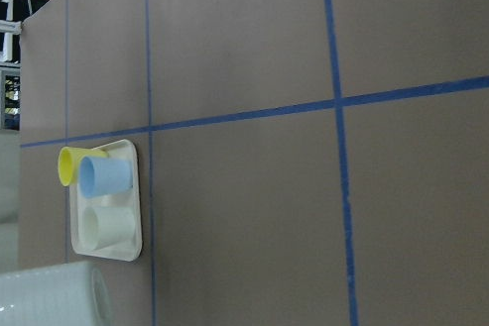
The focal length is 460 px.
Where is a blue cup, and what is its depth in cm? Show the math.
Position in the image: (102, 176)
Endpoints: (78, 176), (132, 176)
Size in the image = 132 - 78 = 54 px
Physical size ~ 9.9 cm
Depth = focal length * physical size / size in the image = 460 * 9.9 / 54 = 84.3 cm
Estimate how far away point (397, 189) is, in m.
0.439
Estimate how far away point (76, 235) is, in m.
1.034
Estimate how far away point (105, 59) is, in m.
0.975
